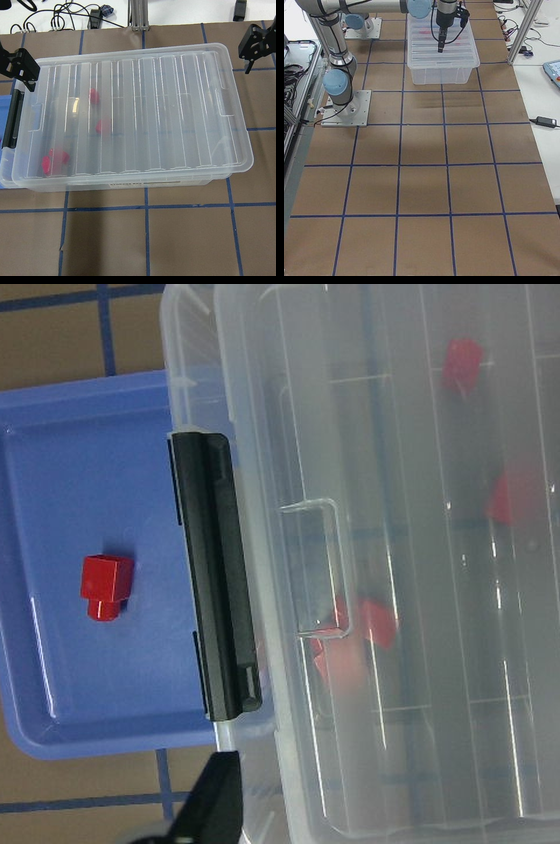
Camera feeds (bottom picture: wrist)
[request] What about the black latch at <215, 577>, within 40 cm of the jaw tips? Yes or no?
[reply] yes
